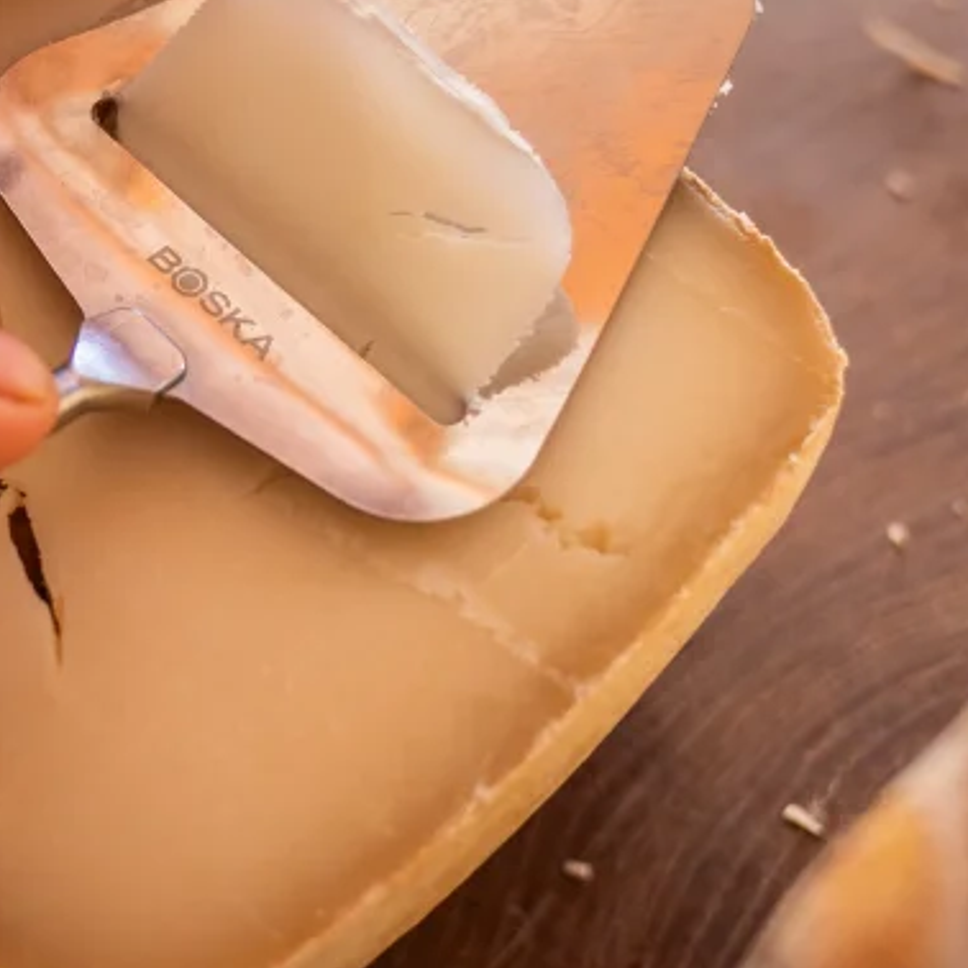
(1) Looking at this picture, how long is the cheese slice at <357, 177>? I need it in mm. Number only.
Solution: 60
